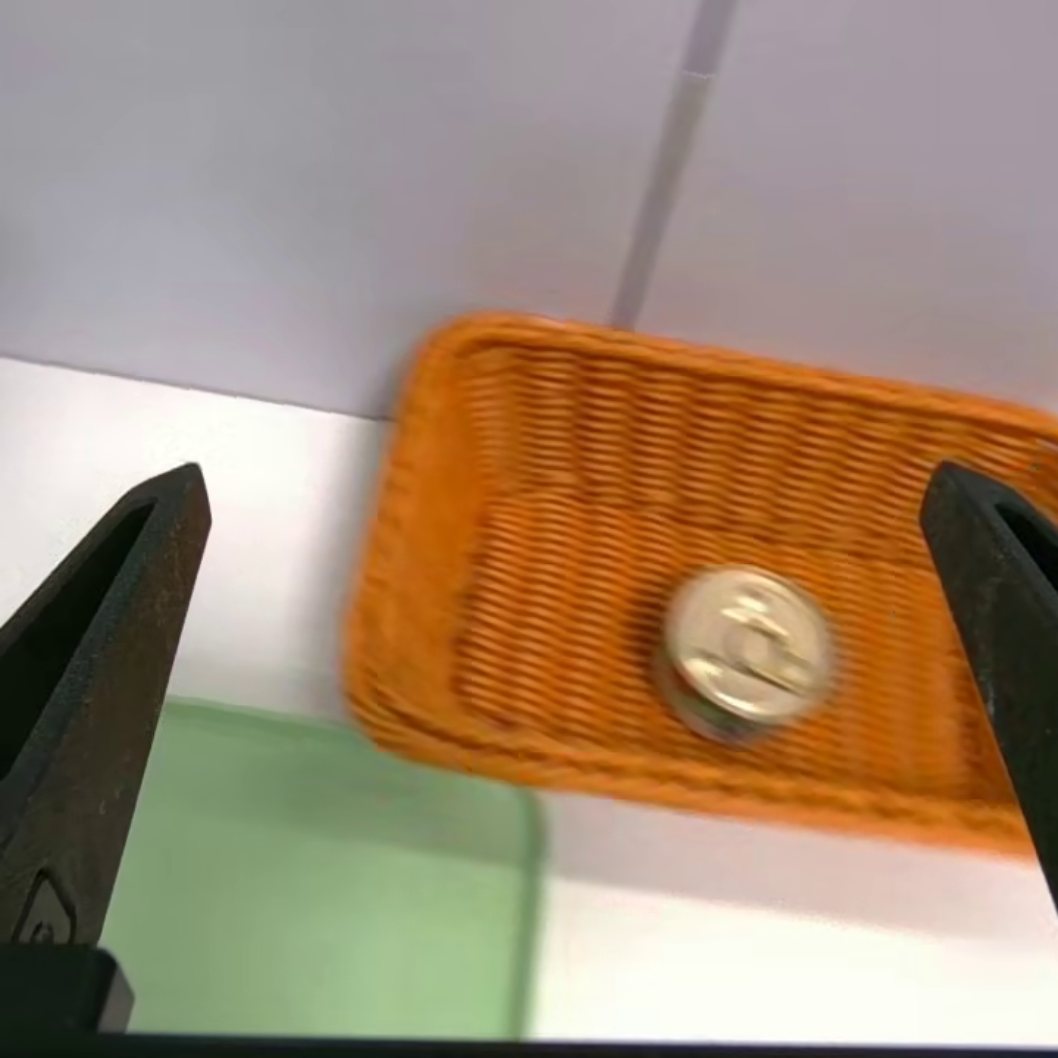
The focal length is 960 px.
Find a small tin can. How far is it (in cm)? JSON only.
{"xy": [748, 651], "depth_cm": 38.6}
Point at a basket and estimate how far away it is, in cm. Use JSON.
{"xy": [612, 460], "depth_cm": 44.9}
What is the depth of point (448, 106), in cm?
33.8
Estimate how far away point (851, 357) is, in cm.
41.0
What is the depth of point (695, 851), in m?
0.384
